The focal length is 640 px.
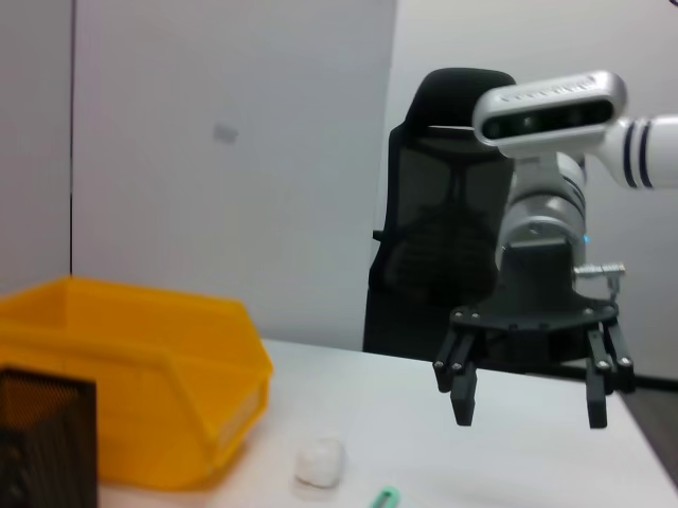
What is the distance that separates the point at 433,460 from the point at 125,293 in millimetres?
319

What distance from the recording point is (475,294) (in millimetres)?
2189

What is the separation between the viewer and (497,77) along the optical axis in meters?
2.14

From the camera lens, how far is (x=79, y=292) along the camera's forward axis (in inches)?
24.12

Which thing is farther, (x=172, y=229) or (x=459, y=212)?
(x=459, y=212)

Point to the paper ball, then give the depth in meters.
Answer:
(321, 461), 0.508 meters

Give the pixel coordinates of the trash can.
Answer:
[139,370]

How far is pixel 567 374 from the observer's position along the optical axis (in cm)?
283.6

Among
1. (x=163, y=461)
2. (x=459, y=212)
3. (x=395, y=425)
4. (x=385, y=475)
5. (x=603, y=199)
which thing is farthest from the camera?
(x=603, y=199)

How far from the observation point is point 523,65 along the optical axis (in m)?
2.34

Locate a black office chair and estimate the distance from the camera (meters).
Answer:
[444, 212], 2.160 meters

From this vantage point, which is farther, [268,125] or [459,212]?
[459,212]

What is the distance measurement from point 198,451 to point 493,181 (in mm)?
1832

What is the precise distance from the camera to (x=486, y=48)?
2330 millimetres

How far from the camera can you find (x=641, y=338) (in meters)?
2.71

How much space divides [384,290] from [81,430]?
1.83 m

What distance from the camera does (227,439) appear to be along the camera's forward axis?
1.633 feet

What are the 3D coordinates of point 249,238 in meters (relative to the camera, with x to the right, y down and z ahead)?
(-0.108, -0.024, 0.850)

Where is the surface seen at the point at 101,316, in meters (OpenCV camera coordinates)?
(-0.217, 0.057, 0.612)

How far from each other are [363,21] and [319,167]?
0.18 m
